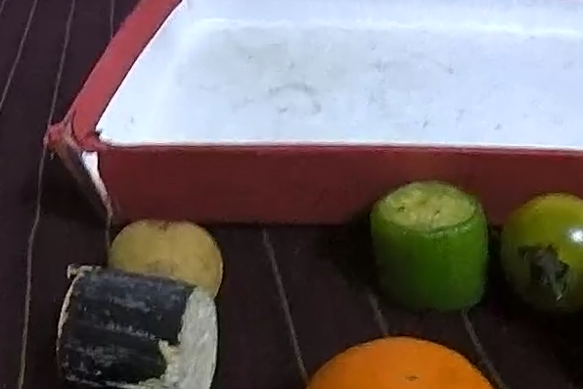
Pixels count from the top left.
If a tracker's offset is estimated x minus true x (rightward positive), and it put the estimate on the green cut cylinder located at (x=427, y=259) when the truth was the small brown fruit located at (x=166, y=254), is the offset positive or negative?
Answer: Positive
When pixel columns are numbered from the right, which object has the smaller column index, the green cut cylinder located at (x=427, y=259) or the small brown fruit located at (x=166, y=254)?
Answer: The green cut cylinder
